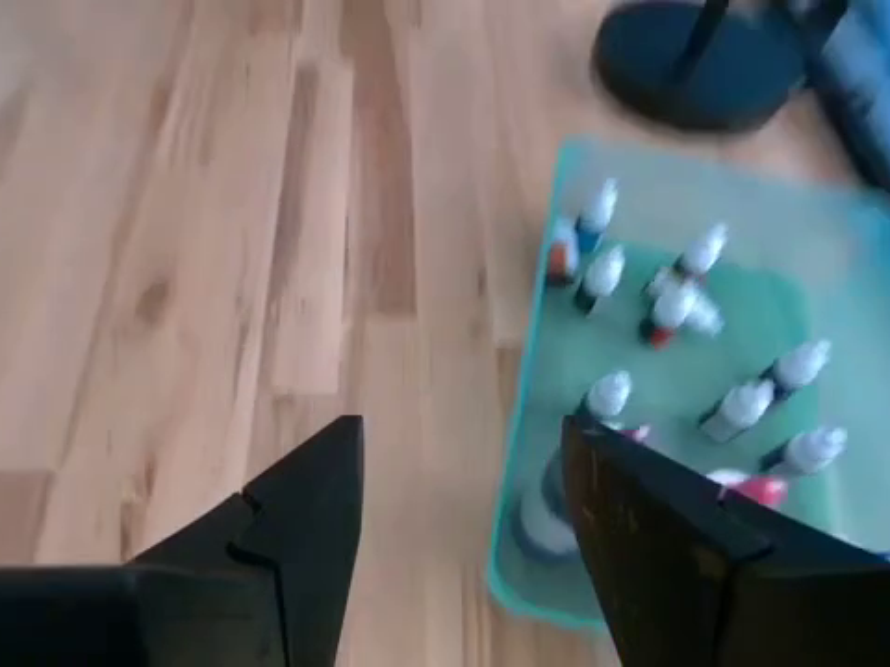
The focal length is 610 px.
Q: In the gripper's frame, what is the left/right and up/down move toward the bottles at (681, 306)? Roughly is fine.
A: Right 14 cm, then down 4 cm.
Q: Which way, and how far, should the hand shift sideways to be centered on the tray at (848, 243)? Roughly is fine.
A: Right 23 cm.
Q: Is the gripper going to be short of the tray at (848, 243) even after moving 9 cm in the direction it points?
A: Yes.
